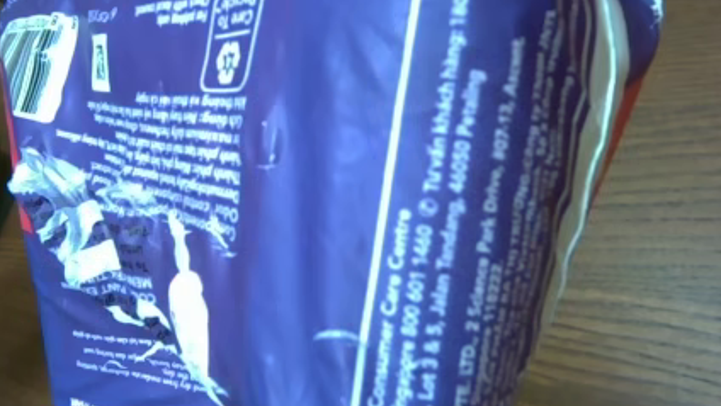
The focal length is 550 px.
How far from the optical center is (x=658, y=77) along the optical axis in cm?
34.5

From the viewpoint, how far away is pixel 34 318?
1.773 feet

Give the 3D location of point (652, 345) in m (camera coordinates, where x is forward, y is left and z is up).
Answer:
(0.288, -0.153, -0.075)

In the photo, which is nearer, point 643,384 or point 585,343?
point 643,384

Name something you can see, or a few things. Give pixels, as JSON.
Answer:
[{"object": "purple pack", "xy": [332, 194]}]

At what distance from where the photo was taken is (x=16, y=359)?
1.730 ft

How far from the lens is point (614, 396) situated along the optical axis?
0.942 ft

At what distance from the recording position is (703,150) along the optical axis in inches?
12.38

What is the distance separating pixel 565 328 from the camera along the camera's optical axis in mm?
311

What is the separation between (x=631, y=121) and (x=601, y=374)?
15.6 cm

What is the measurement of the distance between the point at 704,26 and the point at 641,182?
11.5 centimetres

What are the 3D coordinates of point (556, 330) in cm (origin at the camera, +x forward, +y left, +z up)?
(31.3, -11.1, -7.2)

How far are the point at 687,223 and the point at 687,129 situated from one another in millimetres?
60

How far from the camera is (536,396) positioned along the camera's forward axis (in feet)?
0.999

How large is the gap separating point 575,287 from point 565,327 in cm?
2.3

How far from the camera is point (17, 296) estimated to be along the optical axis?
0.568 metres
